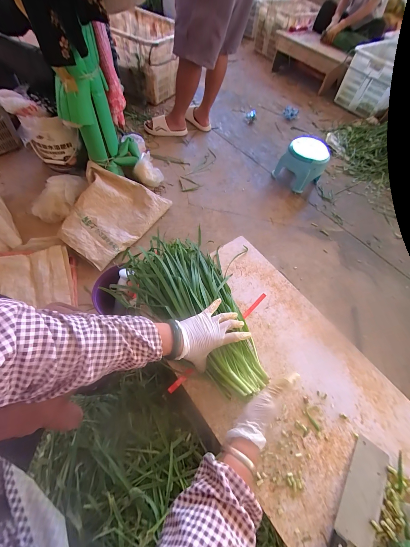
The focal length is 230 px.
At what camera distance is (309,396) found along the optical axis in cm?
51.5

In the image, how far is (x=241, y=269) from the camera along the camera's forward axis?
678 millimetres

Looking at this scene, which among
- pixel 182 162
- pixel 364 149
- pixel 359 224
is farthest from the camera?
pixel 364 149

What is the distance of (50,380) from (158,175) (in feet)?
3.893

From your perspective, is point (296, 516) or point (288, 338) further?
point (288, 338)

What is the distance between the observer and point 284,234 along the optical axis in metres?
1.218

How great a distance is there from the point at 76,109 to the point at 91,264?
59.1 cm

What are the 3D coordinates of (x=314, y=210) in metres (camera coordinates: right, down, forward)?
(0.658, -0.379, 1.357)

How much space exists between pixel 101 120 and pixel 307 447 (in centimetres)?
127.4

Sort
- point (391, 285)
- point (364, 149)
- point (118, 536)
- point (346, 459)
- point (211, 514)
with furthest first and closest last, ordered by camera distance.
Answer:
point (364, 149)
point (391, 285)
point (346, 459)
point (118, 536)
point (211, 514)

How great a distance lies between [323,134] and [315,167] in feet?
2.694

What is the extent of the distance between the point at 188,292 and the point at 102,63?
0.944 m

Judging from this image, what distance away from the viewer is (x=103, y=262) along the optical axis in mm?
948

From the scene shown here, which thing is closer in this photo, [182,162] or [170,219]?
[170,219]

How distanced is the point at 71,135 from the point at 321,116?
2.120 meters

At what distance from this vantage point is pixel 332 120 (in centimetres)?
203.8

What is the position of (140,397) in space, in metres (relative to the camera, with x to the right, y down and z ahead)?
(-0.167, 0.320, 0.584)

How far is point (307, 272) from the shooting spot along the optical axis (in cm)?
109.9

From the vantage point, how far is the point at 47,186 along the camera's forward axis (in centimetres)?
104.8

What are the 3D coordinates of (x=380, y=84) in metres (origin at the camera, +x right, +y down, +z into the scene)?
(1.501, -1.611, 1.930)

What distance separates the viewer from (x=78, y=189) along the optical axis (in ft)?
3.501

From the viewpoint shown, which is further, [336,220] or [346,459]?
[336,220]

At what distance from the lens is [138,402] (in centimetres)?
57.2
